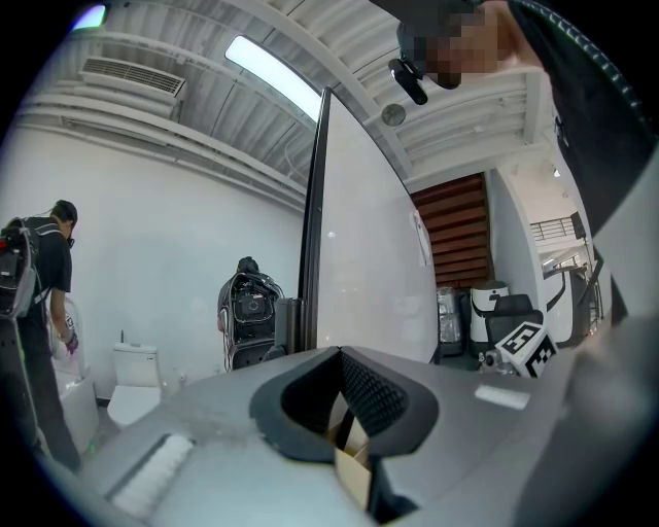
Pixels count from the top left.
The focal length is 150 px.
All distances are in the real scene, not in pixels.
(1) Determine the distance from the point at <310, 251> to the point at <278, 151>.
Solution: 2.07 metres
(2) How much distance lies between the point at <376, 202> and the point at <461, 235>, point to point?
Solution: 2.71 metres
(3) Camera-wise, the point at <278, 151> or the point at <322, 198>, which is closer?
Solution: the point at <322, 198>
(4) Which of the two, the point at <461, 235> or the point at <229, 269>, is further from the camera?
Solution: the point at <461, 235>
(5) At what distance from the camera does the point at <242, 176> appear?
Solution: 1.57 metres
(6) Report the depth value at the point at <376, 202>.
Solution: 0.35 metres
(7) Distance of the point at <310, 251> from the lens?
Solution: 0.17 metres
